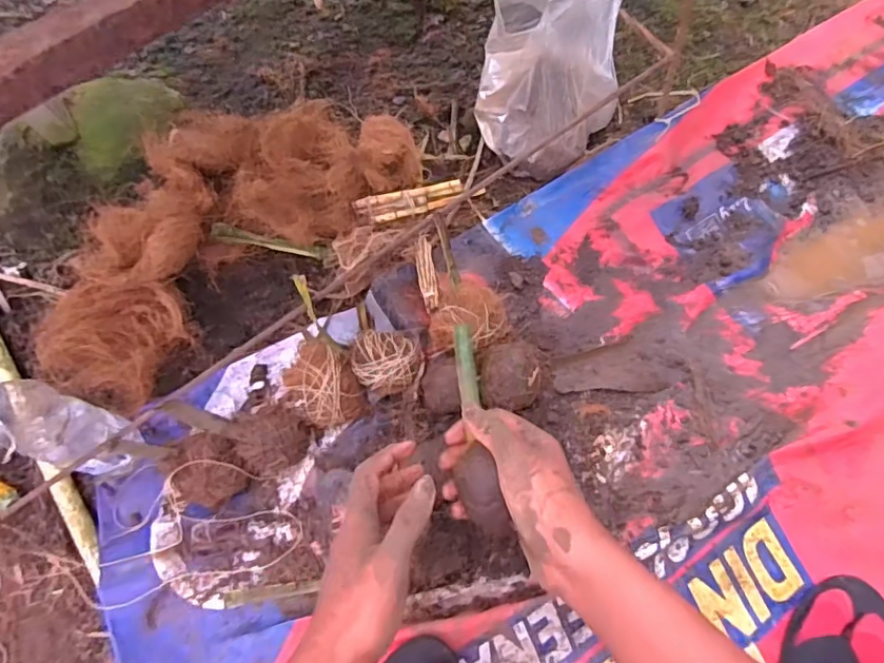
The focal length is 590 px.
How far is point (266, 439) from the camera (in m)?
0.63
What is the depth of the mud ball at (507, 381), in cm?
68.0
